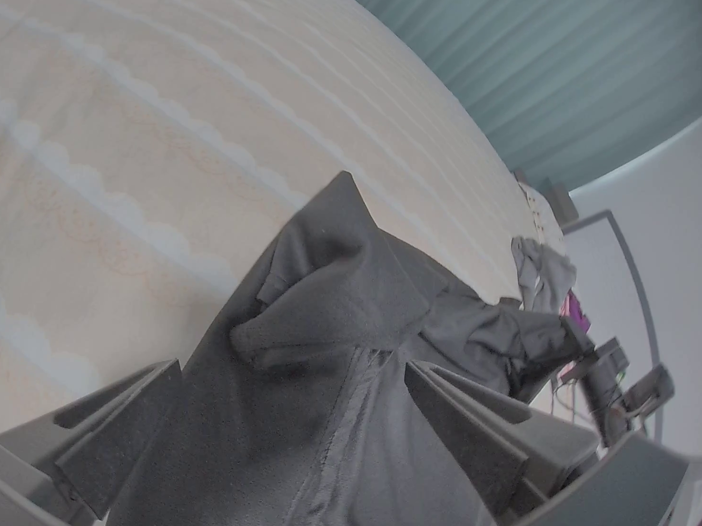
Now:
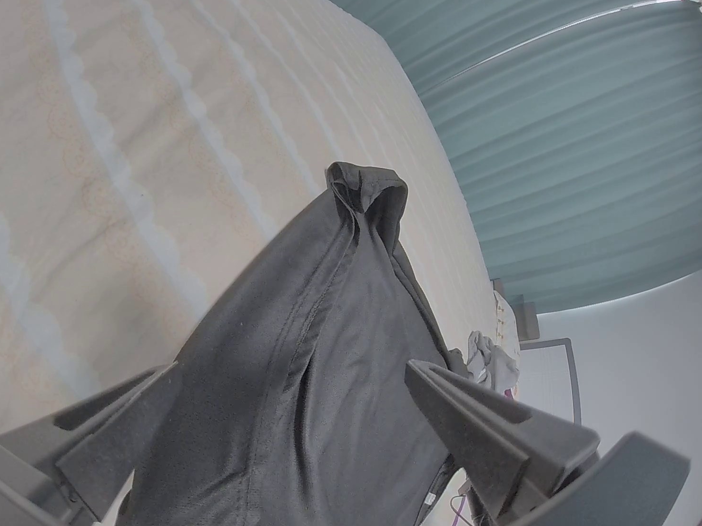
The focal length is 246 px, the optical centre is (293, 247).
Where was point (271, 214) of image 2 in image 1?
[163, 219]
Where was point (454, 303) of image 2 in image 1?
[484, 214]
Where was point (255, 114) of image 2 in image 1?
[112, 99]
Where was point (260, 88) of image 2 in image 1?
[115, 65]
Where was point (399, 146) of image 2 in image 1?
[352, 58]
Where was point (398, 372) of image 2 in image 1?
[437, 341]
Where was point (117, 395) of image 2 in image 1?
on the gripper
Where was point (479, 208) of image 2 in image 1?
[474, 100]
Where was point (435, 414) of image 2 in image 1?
on the gripper
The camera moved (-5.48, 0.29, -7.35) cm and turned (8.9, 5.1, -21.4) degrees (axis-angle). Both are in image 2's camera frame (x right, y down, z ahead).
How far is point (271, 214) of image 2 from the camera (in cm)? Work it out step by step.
Same point in image 1: (163, 219)
Lens distortion: too large to triangulate
Depth: about 19.0 cm
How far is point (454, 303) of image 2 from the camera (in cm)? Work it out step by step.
Same point in image 1: (484, 214)
Lens distortion: too large to triangulate
Depth: about 49.3 cm
